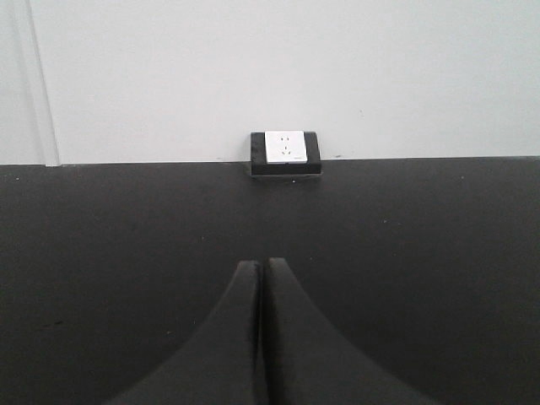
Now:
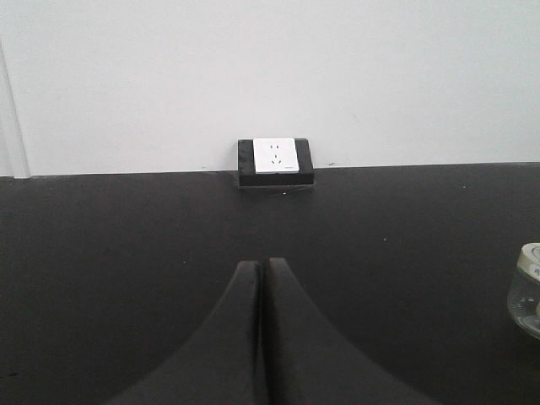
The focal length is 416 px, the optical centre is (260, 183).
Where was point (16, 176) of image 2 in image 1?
[47, 164]
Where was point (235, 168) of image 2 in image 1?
[248, 159]
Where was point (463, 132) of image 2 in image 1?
[465, 127]
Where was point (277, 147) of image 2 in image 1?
[287, 139]
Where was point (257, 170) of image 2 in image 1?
[268, 161]
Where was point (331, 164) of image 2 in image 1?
[337, 156]
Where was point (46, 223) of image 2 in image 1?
[77, 205]
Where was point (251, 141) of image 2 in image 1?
[262, 133]
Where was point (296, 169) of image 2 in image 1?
[305, 159]
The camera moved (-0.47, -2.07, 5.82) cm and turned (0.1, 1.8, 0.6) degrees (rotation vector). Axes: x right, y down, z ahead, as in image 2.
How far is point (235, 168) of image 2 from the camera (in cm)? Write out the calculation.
In image 1: (248, 159)
Lens distortion: small
Without the rotation = (248, 159) rotated by (-0.1, -1.8, -0.6) degrees = (235, 160)
Parallax in y = 160 - 168 = -8 px, too small to triangulate
Depth ~ 88.7 cm
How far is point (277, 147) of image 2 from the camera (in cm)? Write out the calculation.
In image 1: (287, 139)
Lens distortion: small
Without the rotation = (287, 139) rotated by (-0.1, -1.8, -0.6) degrees = (273, 140)
Parallax in y = 140 - 147 = -7 px, too small to triangulate
Depth ~ 83.7 cm
